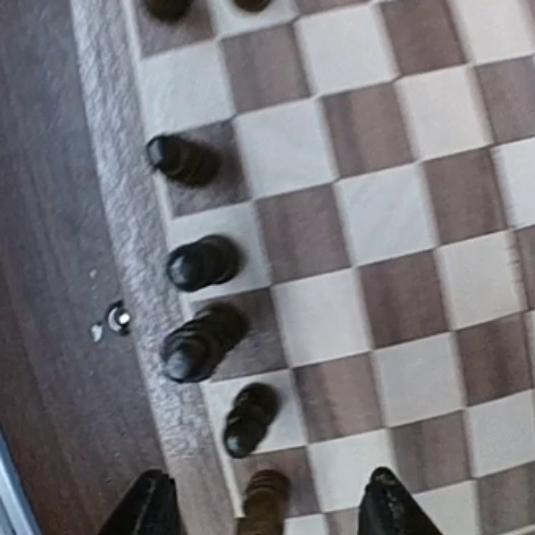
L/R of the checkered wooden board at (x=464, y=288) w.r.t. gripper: Right
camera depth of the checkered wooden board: 7.1 inches
